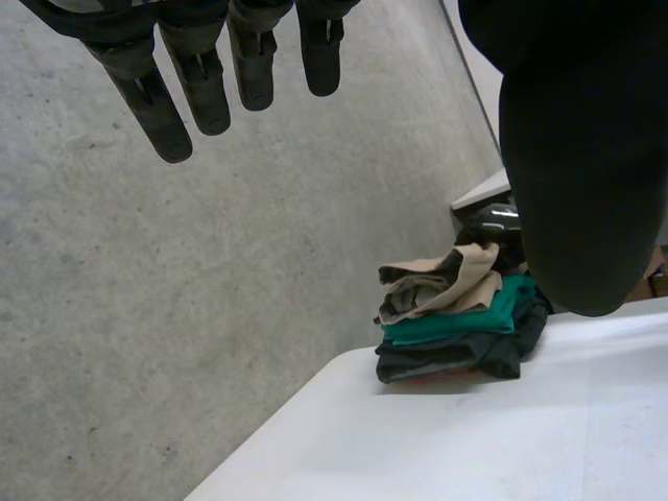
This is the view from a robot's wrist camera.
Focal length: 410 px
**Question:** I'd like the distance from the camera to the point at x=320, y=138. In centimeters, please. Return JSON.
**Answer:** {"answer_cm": 115.6}

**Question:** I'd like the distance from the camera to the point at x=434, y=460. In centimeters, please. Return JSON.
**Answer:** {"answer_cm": 45.8}

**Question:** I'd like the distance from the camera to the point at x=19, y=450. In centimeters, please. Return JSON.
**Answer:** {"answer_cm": 49.6}

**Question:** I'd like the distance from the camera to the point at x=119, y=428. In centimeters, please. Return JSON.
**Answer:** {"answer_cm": 58.2}

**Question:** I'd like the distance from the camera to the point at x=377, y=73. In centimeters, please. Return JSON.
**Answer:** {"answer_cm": 154.7}

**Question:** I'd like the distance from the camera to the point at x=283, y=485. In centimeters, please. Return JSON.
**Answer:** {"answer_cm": 53.9}

